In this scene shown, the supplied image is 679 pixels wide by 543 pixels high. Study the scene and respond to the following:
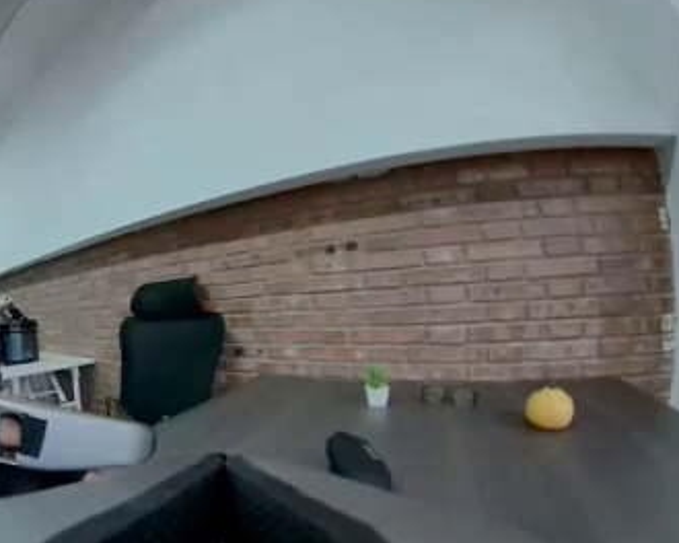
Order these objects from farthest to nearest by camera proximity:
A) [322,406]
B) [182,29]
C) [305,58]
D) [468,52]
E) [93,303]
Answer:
[93,303], [182,29], [305,58], [468,52], [322,406]

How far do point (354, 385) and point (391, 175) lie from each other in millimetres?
674

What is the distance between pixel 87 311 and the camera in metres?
1.347

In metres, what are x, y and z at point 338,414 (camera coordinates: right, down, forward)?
(0.011, 0.338, 0.710)

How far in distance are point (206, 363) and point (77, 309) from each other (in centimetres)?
114.1

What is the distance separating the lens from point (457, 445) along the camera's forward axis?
55.0cm

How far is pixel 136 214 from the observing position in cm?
111.9

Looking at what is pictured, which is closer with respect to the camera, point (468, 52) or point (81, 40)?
point (468, 52)

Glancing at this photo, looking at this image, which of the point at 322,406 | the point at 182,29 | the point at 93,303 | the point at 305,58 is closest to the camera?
the point at 322,406

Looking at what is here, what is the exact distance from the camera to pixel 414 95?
2.956 ft

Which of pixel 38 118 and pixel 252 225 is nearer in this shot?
pixel 252 225

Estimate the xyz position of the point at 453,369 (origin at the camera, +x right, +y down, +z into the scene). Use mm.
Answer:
(360, 289, 958)

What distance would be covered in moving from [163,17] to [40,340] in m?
2.272

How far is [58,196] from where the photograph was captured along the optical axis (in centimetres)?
128.8

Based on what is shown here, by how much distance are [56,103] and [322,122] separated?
194.8cm

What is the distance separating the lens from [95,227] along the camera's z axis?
3.893 ft

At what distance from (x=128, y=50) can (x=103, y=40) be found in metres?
0.375

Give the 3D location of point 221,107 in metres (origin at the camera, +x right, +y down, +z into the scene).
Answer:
(-0.408, -0.634, 1.048)

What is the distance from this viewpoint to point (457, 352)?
0.959 meters

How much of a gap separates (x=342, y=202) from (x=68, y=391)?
1.692 m

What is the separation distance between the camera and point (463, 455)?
513mm

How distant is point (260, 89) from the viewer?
3.334 feet

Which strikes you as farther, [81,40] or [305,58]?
[81,40]
